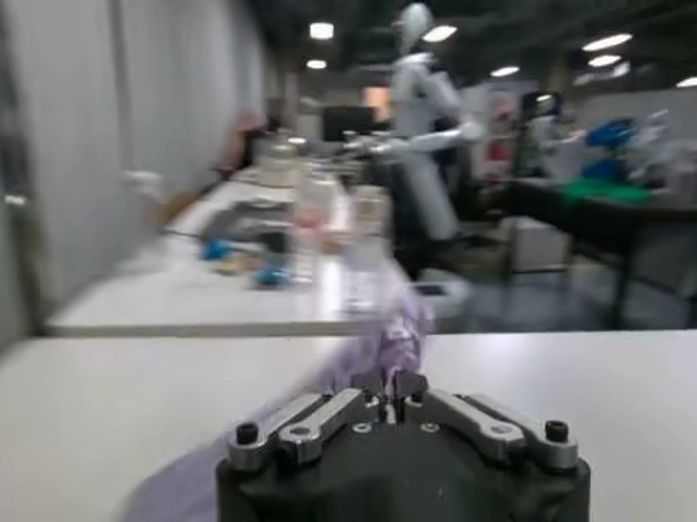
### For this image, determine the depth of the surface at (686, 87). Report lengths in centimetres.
Roughly 607.3 centimetres.

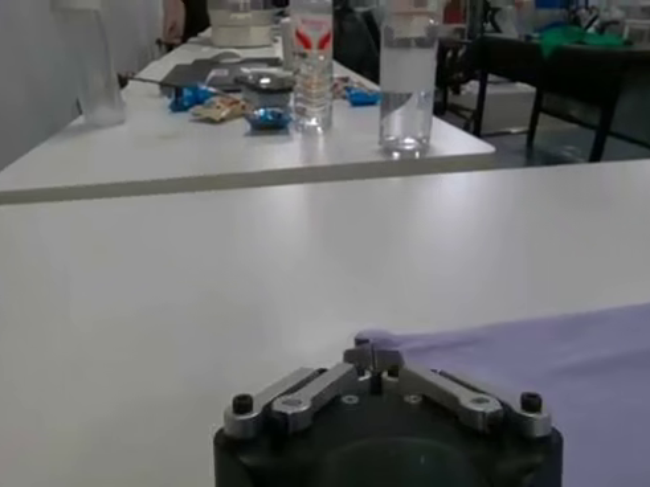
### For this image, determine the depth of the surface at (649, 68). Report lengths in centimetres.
Roughly 221.1 centimetres.

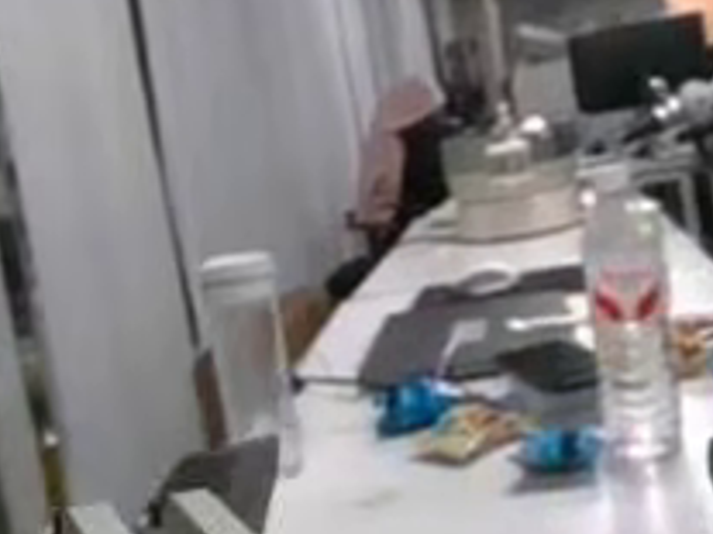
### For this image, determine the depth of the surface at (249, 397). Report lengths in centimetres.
Roughly 99.3 centimetres.

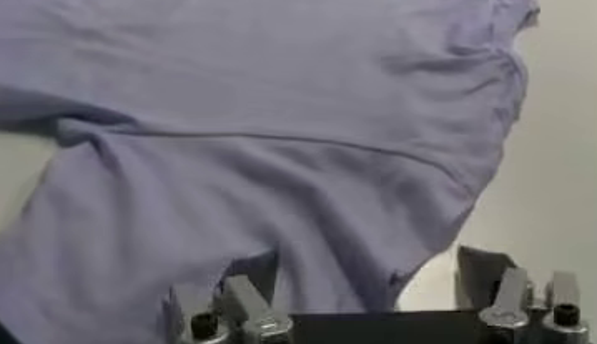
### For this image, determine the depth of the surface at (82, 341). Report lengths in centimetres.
Roughly 21.3 centimetres.

